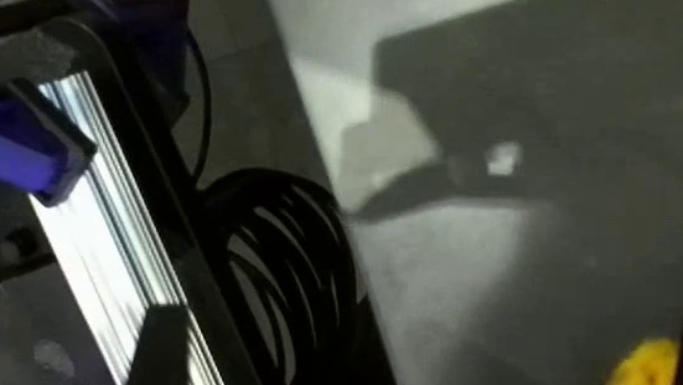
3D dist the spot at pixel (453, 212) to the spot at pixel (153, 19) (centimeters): 20.5
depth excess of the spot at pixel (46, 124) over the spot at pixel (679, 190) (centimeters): 9.6
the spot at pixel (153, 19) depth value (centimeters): 36.2
